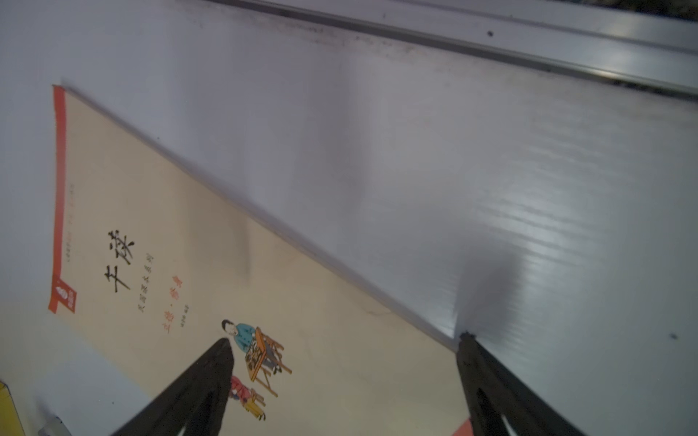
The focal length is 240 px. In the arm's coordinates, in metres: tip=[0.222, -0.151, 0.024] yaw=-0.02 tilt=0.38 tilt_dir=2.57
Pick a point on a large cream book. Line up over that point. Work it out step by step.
Large cream book: at (173, 274)
Where the gripper would land: (356, 322)
Error right in the image ≈ -0.109 m
Error up in the image ≈ 0.004 m
Image right, in the arm's axes = (cos(yaw), sin(yaw)) = (cos(-0.02), sin(-0.02)) = (1.000, -0.020)
Image up, in the arm's axes = (-sin(yaw), cos(yaw)) = (0.020, 1.000)
Move = error right × image right + error up × image up = -0.109 × (1.000, -0.020) + 0.004 × (0.020, 1.000) = (-0.109, 0.006) m
Target = tip + move = (0.222, -0.151) + (-0.109, 0.006) = (0.113, -0.145) m
Length of the move = √((-0.109)² + 0.006²) = 0.109 m
Lined up before the move (within 0.02 m)? 0.109 ≥ 0.02, so no
